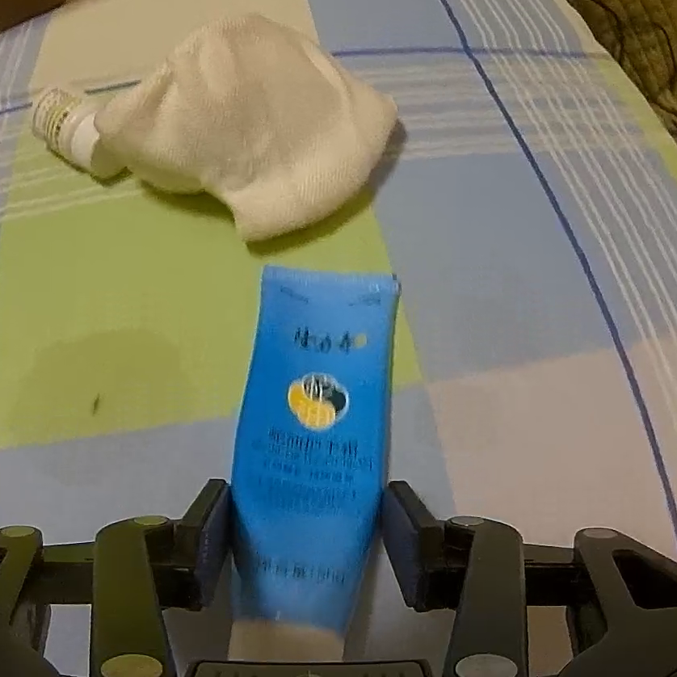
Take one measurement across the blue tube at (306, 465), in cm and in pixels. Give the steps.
Real size ≈ 3.7 cm
Edge pixels: (233, 460), (383, 472)
Size in pixels = sqrt((383 - 233)^2 + (472 - 460)^2) = 150 px
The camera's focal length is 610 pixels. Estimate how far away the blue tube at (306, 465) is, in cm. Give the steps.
Distance = focal length * real size / size in pixels = 610 * 3.7 / 150 = 15.0 cm
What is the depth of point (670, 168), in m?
0.241
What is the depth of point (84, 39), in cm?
27.5
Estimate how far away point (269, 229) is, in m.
0.205
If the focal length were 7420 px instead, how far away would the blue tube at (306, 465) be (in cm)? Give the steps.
Distance = focal length * real size / size in pixels = 7420 * 3.7 / 150 = 183.0 cm
